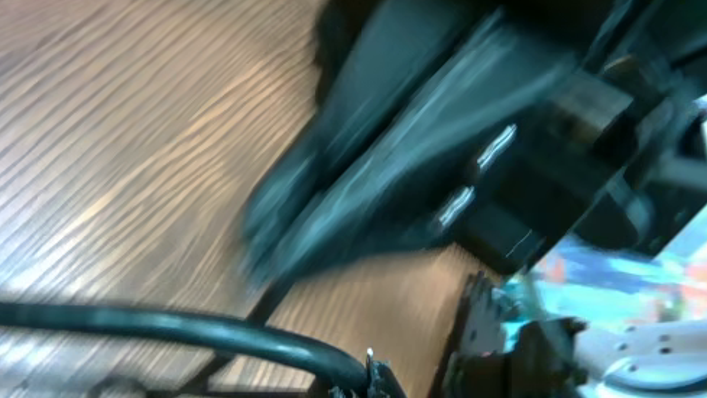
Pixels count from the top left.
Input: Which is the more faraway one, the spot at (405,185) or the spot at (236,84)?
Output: The spot at (236,84) is farther.
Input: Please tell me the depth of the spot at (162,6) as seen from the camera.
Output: The camera is 46.6 cm from the spot at (162,6).
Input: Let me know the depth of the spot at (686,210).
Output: I'd say 19.8 cm.
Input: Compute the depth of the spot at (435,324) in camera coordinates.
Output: I'd say 54.2 cm.
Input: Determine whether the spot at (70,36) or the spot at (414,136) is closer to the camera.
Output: Going with the spot at (414,136).
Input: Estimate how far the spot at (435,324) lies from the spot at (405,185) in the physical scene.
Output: Best guess: 47.0 cm.
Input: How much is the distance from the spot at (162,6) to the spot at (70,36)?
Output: That's roughly 10.0 cm.
